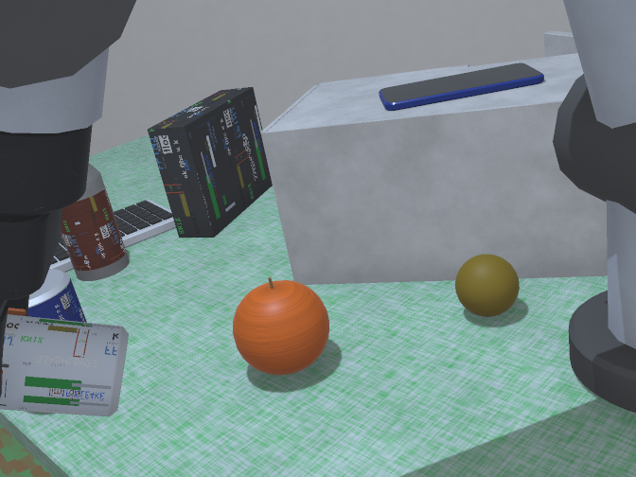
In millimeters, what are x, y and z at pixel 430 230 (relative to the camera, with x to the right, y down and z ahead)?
(112, -8, 675)

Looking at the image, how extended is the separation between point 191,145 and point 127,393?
365mm

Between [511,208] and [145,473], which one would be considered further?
[511,208]

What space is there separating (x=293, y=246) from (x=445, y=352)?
8.57 inches

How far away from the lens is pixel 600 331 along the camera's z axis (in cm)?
50.8

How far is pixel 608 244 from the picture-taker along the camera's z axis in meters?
0.48

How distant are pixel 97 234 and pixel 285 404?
40.2 centimetres

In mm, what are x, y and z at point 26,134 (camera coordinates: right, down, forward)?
(-127, -45, 297)

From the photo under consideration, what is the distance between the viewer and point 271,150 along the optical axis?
0.68m

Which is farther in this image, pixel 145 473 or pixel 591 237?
pixel 591 237

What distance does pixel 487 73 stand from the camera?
70.1 centimetres

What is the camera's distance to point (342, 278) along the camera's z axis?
728 millimetres

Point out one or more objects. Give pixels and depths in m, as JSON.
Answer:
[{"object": "bottle", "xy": [93, 233], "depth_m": 0.840}, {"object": "ball", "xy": [486, 285], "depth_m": 0.587}, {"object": "box", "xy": [212, 161], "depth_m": 0.916}, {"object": "phone", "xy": [459, 86], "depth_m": 0.671}]

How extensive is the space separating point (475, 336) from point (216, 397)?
0.23m

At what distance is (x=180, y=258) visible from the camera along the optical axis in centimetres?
87.5

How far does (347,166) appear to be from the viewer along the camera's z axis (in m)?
0.67

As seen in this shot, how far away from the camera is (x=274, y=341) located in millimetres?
553
